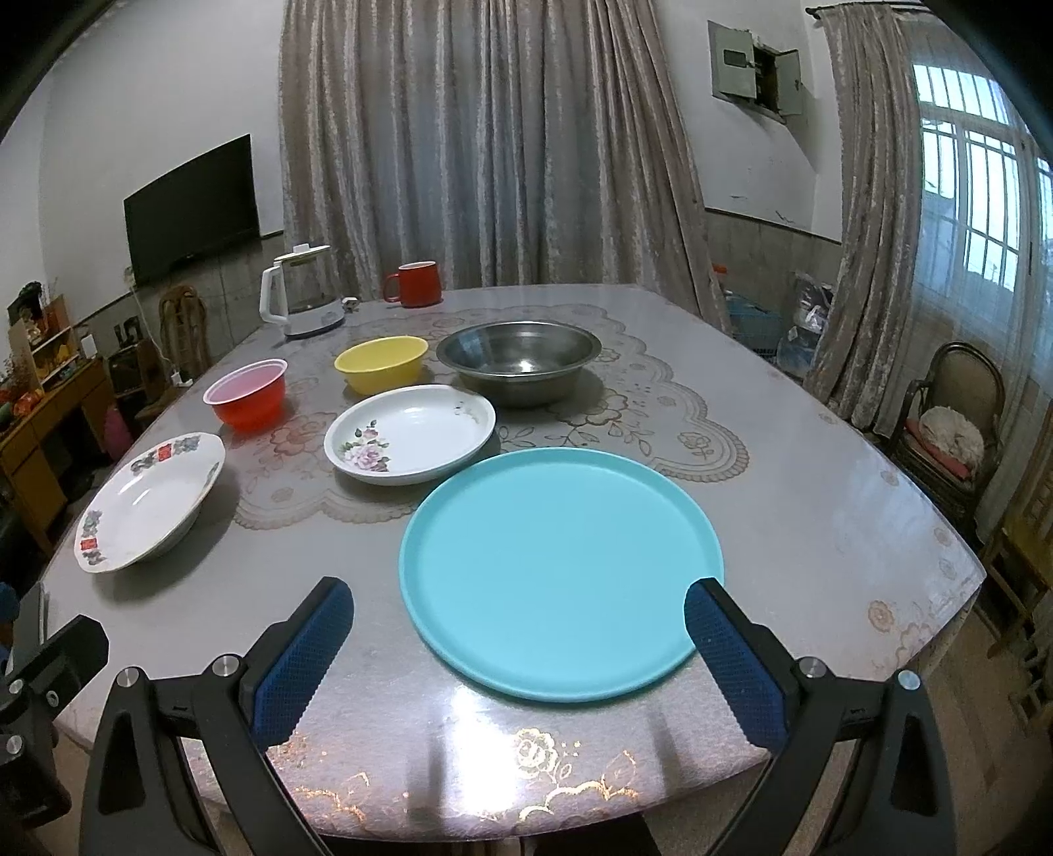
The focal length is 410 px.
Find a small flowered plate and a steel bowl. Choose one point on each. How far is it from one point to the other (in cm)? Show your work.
Small flowered plate: at (410, 436), depth ≈ 36.9 cm
Steel bowl: at (520, 359), depth ≈ 47.7 cm
Difference across the image ≈ 14.3 cm
Depth difference = 47.7 - 36.9 = 10.8 cm
Distance = √(difference across the image² + depth difference²) = √(14.3² + 10.8²) = 17.9 cm
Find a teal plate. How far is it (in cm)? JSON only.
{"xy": [559, 573], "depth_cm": 24.1}
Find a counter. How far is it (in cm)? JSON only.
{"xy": [823, 501], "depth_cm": 28.1}
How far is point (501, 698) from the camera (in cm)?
17.9
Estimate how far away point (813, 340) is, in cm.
195.5
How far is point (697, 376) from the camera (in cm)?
47.9
